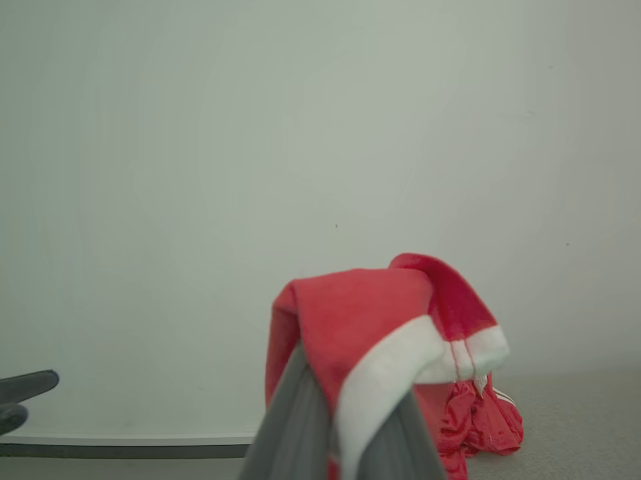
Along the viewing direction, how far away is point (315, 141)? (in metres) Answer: 0.725 m
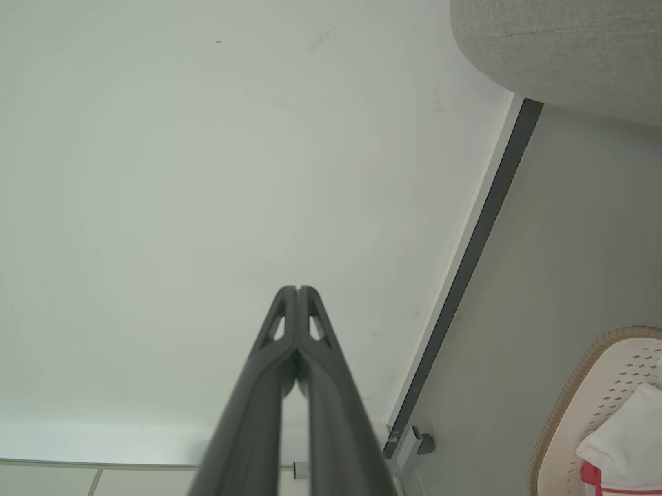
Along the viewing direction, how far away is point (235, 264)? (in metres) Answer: 0.743 m
